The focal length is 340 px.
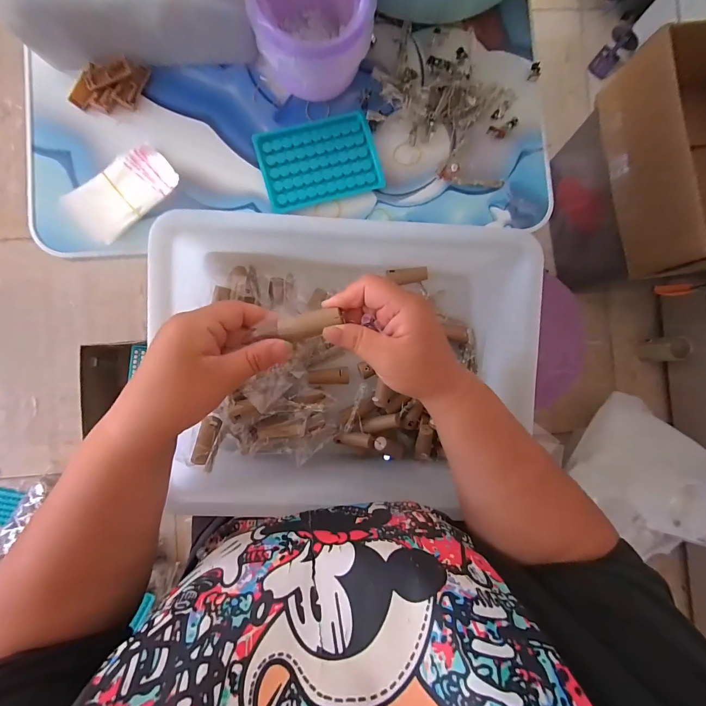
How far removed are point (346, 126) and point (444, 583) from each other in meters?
0.45

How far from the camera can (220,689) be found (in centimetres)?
18.2

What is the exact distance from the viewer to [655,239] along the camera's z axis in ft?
2.02

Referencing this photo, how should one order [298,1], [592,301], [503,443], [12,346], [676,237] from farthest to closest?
[592,301] → [12,346] → [676,237] → [298,1] → [503,443]

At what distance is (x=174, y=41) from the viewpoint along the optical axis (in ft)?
1.20

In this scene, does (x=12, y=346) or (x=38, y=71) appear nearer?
(x=38, y=71)

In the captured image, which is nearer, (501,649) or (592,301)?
(501,649)

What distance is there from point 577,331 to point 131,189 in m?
0.74

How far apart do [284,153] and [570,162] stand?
0.81 meters

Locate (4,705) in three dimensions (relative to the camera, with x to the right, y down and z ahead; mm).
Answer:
(-194, 196, 190)

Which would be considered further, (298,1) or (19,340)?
(19,340)

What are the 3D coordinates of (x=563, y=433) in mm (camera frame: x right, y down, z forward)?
(578, 222, 941)

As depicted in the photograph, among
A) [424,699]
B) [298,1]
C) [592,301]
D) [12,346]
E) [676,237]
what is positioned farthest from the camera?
[592,301]

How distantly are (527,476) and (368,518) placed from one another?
131 mm

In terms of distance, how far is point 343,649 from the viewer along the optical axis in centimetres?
20.4

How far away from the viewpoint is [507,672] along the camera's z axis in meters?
0.17

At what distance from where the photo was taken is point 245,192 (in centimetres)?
38.7

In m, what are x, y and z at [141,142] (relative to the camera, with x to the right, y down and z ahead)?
(-0.234, -0.233, 0.379)

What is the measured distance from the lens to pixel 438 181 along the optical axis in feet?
1.32

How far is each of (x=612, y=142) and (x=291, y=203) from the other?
685 mm

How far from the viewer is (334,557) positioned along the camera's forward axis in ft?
0.80

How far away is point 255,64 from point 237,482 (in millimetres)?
481

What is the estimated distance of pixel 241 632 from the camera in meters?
0.20
